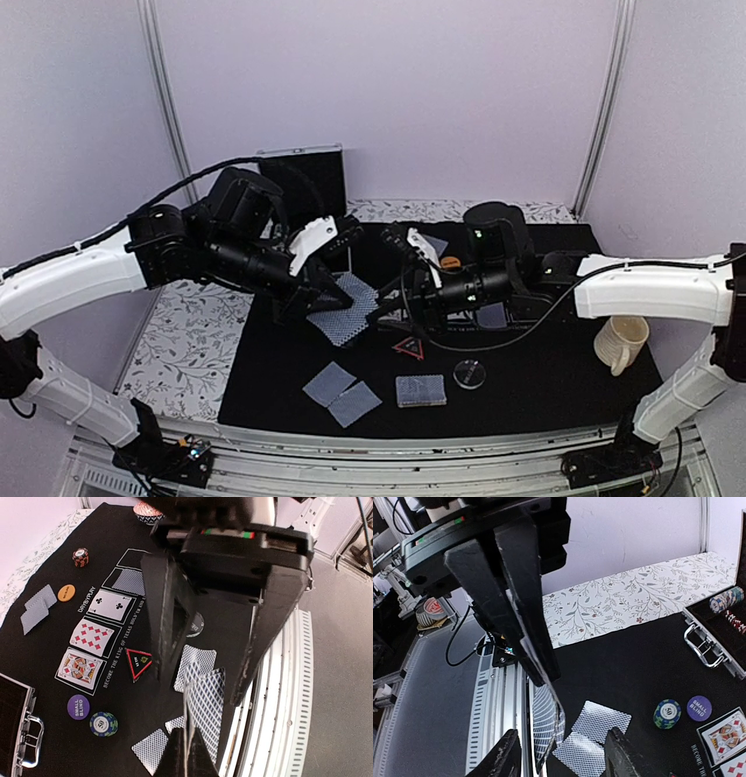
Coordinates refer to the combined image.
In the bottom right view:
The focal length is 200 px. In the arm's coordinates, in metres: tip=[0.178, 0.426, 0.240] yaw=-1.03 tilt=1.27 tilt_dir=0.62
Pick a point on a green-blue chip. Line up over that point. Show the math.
Green-blue chip: at (666, 713)
Spot straight below the gripper: (603, 776)
Error right in the image ≈ 0.109 m
Error up in the image ≈ 0.070 m
Image right, in the arm's axes = (cos(yaw), sin(yaw)) = (cos(-1.03), sin(-1.03)) = (0.515, -0.857)
Image up, in the arm's axes = (-sin(yaw), cos(yaw)) = (0.857, 0.515)
Move = error right · image right + error up · image up = 0.109 · (0.515, -0.857) + 0.070 · (0.857, 0.515) = (0.116, -0.057) m
Goal = tip + move = (0.178, 0.426) + (0.116, -0.057) = (0.294, 0.369) m
Length of the move = √(0.116² + (-0.057)²) = 0.129 m
Lined up before the move (within 0.02 m)? 0.129 ≥ 0.02, so no
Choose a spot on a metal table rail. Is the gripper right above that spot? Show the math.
Metal table rail: at (498, 695)
Spot straight below the gripper: (603, 776)
Error right in the image ≈ -0.205 m
Error up in the image ≈ 0.177 m
Image right, in the arm's axes = (cos(yaw), sin(yaw)) = (cos(-1.03), sin(-1.03)) = (0.515, -0.857)
Image up, in the arm's axes = (-sin(yaw), cos(yaw)) = (0.857, 0.515)
Move = error right · image right + error up · image up = -0.205 · (0.515, -0.857) + 0.177 · (0.857, 0.515) = (0.046, 0.267) m
Goal = tip + move = (0.178, 0.426) + (0.046, 0.267) = (0.224, 0.693) m
Length of the move = √(0.046² + 0.267²) = 0.271 m
Lined up (within 0.02 m)? 0.271 ≥ 0.02, so no
